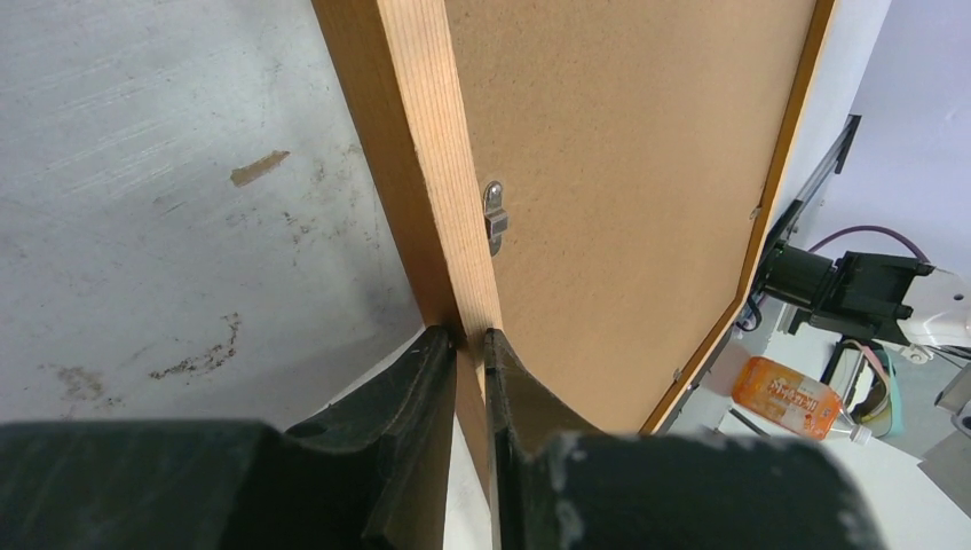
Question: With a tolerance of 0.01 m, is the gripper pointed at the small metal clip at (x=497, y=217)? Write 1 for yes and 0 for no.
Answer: 0

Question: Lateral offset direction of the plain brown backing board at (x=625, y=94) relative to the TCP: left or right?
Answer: right

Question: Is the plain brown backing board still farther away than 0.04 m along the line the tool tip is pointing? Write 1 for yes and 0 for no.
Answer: 1

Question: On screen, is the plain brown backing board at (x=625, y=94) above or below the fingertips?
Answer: above

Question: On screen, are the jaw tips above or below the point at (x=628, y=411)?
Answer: above

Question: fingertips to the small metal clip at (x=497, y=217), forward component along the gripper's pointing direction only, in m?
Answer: 0.030

